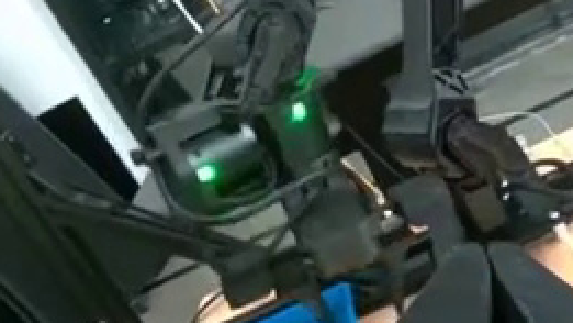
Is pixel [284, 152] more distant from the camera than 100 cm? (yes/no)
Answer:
no
